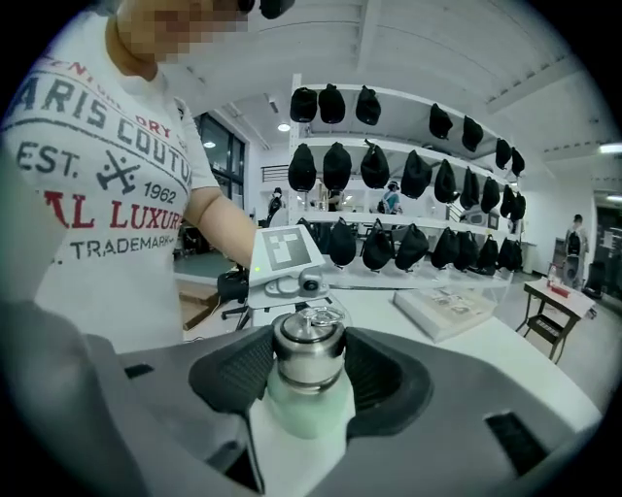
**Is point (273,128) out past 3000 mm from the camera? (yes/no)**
Yes.

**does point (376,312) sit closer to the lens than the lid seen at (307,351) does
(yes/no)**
No.

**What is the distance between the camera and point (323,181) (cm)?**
About 73.2 cm from the camera.

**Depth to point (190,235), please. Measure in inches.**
Maybe 141.6 in.

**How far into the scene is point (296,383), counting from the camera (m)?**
Its depth is about 0.082 m.

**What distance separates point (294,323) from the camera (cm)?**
9.2 cm, roughly.

